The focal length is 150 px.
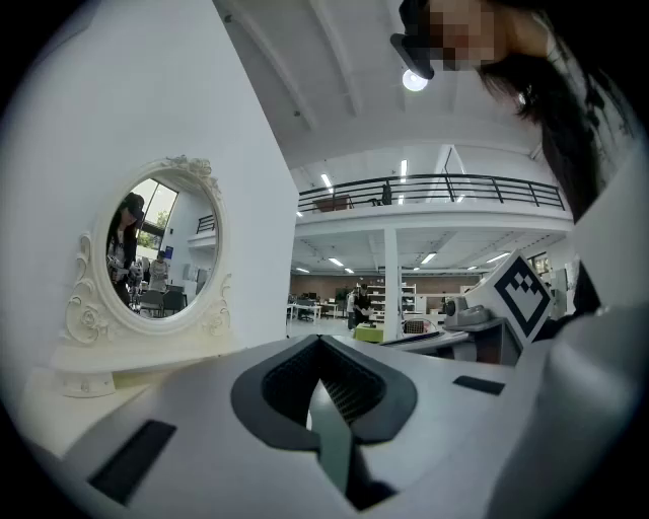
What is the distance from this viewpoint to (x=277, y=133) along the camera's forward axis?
11.850ft

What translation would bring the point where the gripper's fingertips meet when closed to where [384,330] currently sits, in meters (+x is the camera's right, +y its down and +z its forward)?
(1.068, 1.184, 2.267)

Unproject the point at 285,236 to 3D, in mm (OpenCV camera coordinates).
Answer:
(-295, -181, 1202)

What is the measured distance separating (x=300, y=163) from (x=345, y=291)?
4.825 meters

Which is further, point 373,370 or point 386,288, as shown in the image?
point 386,288

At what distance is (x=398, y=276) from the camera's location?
249.6 cm

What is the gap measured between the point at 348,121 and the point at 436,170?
11.155 feet

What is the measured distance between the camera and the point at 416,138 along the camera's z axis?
2954 mm

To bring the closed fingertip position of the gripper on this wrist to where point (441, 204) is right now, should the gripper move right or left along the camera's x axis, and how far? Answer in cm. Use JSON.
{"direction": "right", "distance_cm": 227.6}

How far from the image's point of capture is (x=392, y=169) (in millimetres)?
4504

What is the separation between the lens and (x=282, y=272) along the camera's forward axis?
1152 millimetres

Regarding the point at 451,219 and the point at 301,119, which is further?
the point at 301,119

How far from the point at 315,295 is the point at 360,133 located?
5.714 metres

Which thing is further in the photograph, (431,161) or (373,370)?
(431,161)

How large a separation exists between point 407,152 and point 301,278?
19.688ft

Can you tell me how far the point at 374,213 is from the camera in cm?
288.7

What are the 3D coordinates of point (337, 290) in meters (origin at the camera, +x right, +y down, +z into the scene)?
(0.601, 1.257, 6.019)

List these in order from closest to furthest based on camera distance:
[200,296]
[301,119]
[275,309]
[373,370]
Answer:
[373,370], [200,296], [275,309], [301,119]

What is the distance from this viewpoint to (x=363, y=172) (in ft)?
15.654

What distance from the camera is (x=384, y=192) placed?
10.699 feet

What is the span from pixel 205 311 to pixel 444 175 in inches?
173.10

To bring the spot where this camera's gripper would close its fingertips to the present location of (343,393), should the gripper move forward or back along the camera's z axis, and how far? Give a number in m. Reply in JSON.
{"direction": "back", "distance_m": 0.034}

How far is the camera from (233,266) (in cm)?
70.4

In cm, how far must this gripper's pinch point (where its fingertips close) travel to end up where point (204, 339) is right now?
72.2

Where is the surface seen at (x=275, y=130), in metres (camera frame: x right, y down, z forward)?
(-1.349, -3.728, 3.536)

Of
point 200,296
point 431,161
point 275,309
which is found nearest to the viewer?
point 200,296

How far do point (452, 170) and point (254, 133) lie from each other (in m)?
5.785
